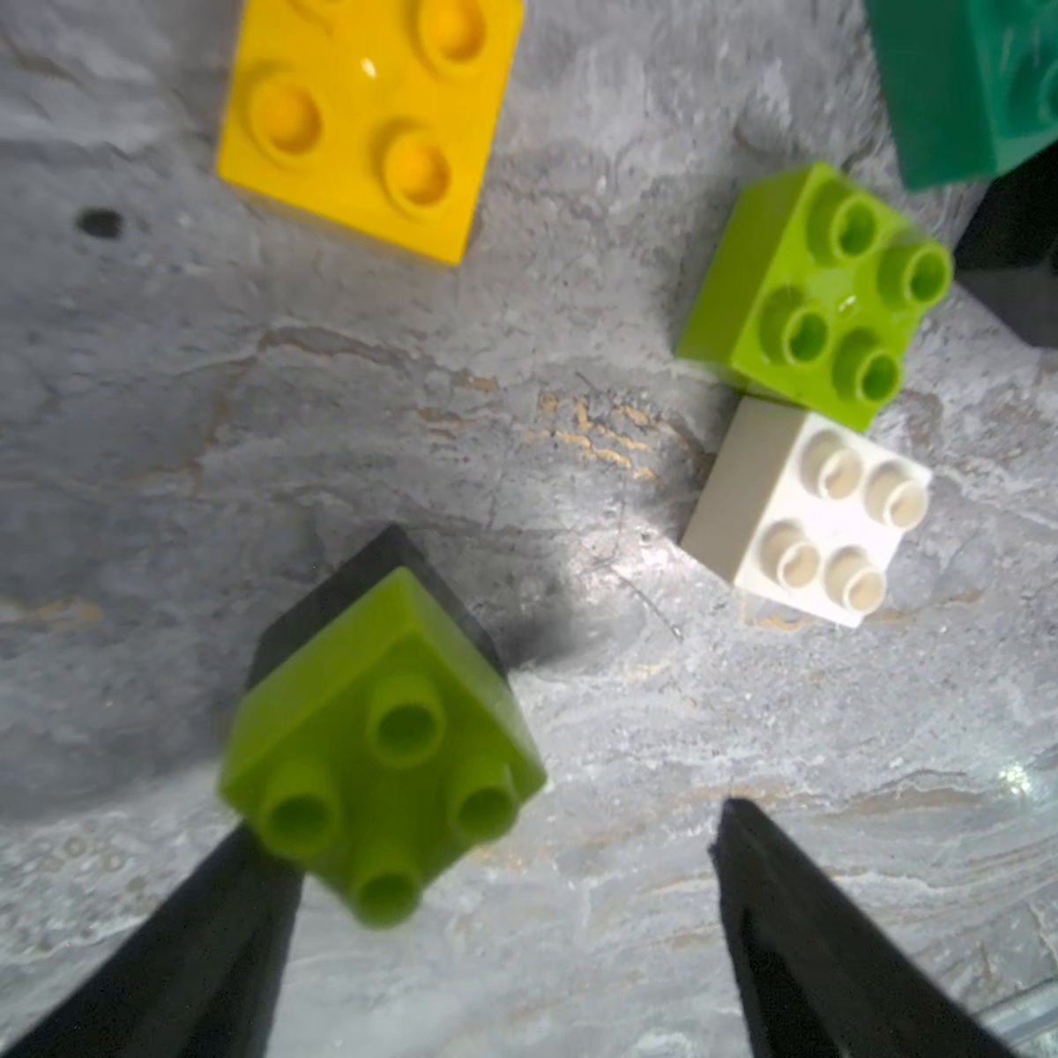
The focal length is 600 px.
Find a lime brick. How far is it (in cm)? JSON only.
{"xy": [824, 280], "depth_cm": 9.6}
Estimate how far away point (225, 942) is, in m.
0.074
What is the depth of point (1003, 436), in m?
0.139
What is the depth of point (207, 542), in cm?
10.2
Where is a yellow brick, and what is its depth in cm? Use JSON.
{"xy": [366, 93], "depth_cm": 7.3}
